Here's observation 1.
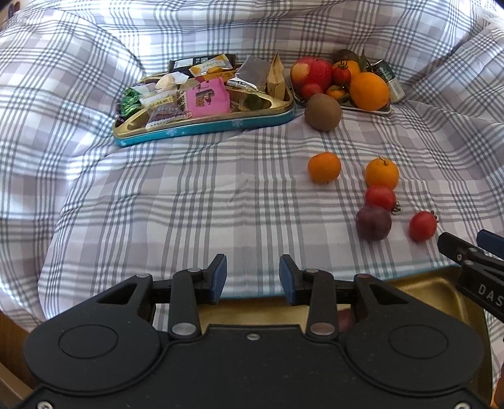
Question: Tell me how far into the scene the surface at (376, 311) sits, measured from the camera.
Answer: 0.064 metres.

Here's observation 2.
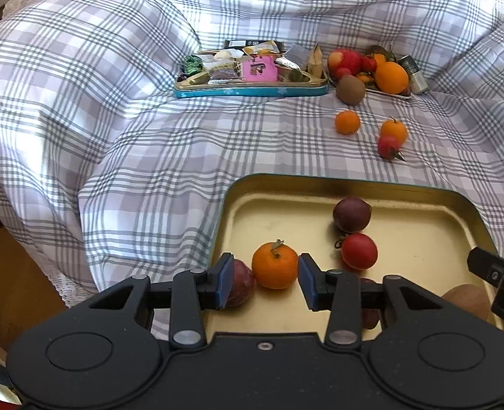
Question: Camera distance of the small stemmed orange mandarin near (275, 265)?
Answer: 0.217 metres.

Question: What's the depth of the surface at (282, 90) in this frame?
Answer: 0.446 metres.

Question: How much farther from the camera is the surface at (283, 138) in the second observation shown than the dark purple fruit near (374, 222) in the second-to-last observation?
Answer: 0.165 metres.

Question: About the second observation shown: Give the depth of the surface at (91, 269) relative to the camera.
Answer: 0.312 metres.

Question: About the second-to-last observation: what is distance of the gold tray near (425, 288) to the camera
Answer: 0.191 metres.

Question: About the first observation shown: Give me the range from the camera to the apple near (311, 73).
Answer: 0.333 metres.

